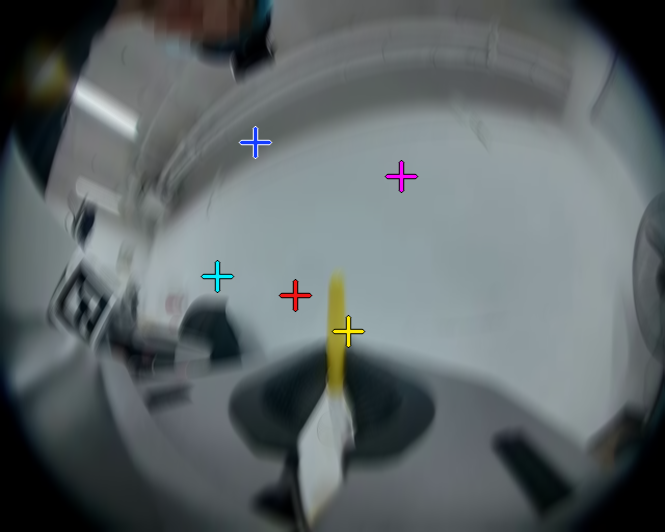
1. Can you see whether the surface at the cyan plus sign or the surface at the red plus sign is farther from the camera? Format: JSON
{"estimate": "surface at the cyan plus sign"}
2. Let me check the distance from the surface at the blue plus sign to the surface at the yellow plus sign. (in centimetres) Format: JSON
{"estimate_cm": 207.3}
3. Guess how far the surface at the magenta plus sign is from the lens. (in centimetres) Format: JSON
{"estimate_cm": 72.1}
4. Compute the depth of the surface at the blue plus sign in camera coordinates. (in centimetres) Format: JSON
{"estimate_cm": 139.4}
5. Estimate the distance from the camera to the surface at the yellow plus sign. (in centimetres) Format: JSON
{"estimate_cm": 63.7}
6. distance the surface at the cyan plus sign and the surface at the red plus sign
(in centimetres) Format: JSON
{"estimate_cm": 78.0}
